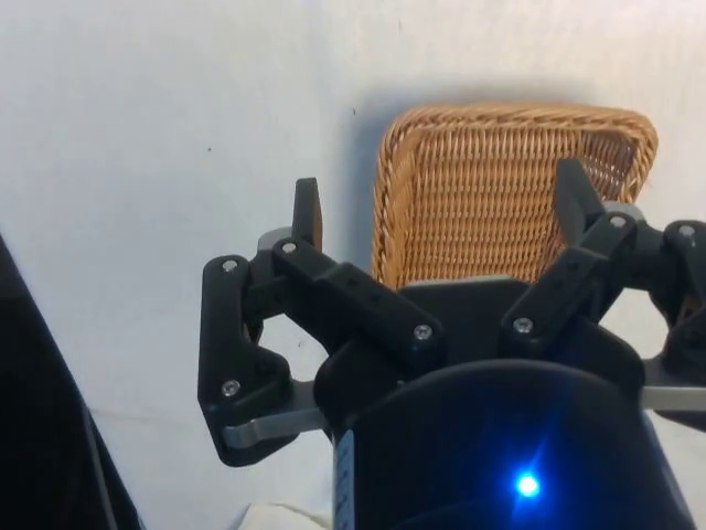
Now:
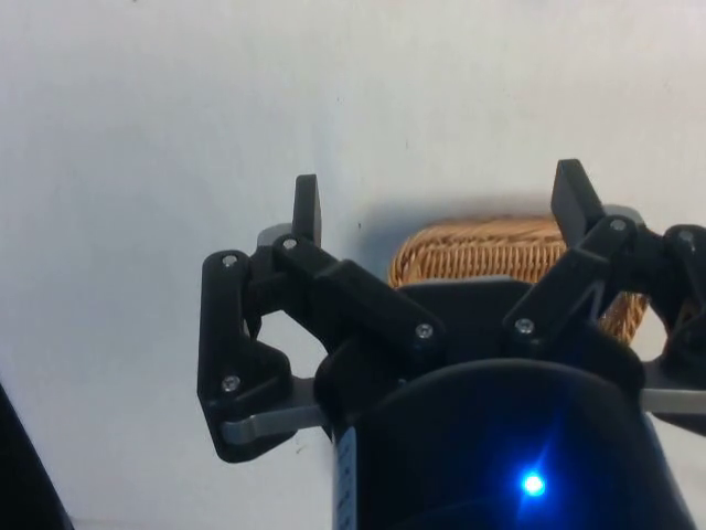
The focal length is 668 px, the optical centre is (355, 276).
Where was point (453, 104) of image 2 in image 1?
out of view
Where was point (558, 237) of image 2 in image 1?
[548, 119]
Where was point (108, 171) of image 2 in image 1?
[105, 51]
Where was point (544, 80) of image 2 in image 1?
out of view
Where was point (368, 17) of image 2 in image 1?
out of view
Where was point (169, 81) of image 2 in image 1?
out of view
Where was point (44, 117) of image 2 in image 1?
out of view
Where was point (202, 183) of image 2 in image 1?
[197, 64]
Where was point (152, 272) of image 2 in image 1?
[153, 157]
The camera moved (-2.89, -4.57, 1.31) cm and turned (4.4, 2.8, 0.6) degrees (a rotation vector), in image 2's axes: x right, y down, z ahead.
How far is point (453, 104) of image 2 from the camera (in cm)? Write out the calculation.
Match in image 1: out of view, so can't triangulate
Depth by eye ≈ 44.1 cm
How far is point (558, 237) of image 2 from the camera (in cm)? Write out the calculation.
Match in image 1: (548, 119)
Lens distortion: small
Without the rotation = (548, 119) rotated by (-4.4, -2.8, -0.6) degrees = (509, 172)
Shift in y = 172 - 237 = -65 px
Pixels from centre = 172 - 276 = -104 px
Depth = (focal length * move down - pixels from centre * move ahead) / shift = (668 * (-4.57) - (-104) * 1.31) / (-65) = (-3052.76 - (-136.24)) / (-65) = -2916.52 / (-65) = 44.9 cm
